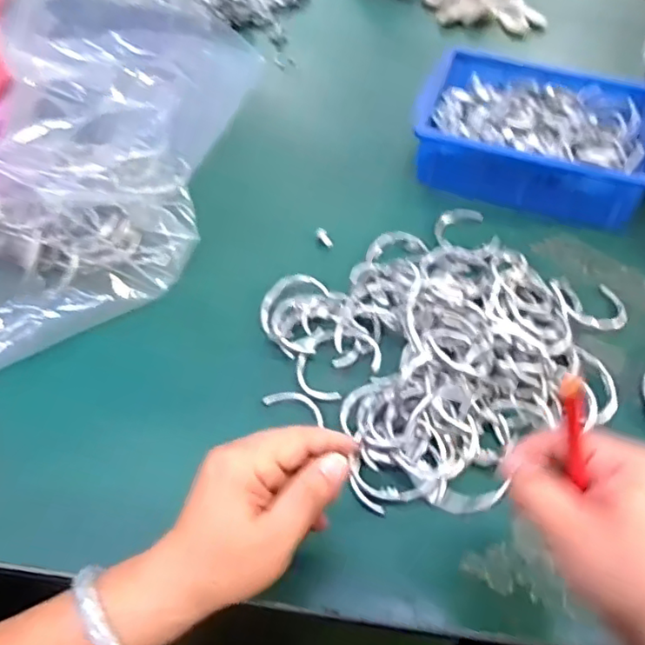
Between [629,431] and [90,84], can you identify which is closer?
[90,84]

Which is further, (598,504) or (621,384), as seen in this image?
(621,384)

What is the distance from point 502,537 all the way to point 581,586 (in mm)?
138

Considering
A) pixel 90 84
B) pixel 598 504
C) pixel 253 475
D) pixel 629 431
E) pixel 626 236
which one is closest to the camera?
pixel 598 504

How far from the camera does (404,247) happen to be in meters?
0.555

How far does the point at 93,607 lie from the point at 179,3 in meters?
0.749

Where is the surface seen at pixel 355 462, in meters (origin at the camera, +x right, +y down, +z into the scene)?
(0.026, 0.101, 0.417)

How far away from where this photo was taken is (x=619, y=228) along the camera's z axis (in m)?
0.558

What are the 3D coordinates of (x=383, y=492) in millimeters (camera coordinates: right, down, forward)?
(45, 120, 410)

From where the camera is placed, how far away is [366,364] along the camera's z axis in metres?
0.479

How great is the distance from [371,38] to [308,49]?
3.78 inches

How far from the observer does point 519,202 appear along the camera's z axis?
0.564 m

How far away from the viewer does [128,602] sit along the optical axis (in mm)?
292

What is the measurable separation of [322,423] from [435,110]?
36.0 cm

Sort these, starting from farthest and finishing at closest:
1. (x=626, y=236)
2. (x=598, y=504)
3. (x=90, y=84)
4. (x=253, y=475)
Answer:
(x=626, y=236) > (x=90, y=84) > (x=253, y=475) > (x=598, y=504)

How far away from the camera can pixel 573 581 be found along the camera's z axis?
0.845ft

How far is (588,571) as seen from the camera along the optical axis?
0.830 ft

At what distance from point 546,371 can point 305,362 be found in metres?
0.190

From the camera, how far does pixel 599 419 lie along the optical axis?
17.34 inches

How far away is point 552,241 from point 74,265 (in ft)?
1.443

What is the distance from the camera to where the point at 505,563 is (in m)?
0.381

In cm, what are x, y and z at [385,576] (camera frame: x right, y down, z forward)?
(4.3, 16.7, 38.1)

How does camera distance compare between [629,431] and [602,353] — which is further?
[602,353]
